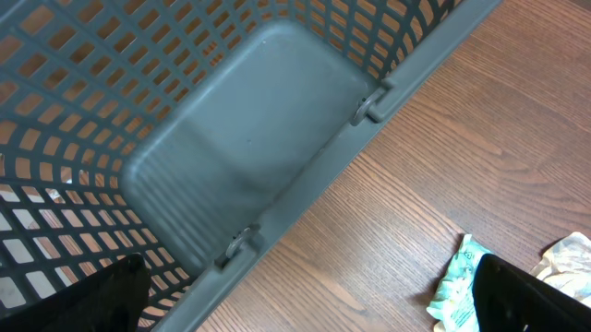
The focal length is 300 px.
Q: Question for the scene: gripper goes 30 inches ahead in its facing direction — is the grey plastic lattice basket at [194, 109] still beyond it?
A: No.
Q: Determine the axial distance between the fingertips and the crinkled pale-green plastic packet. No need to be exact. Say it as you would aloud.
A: Seven inches.
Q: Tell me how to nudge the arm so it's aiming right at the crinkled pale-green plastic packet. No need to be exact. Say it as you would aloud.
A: Right seven inches, down nine inches.
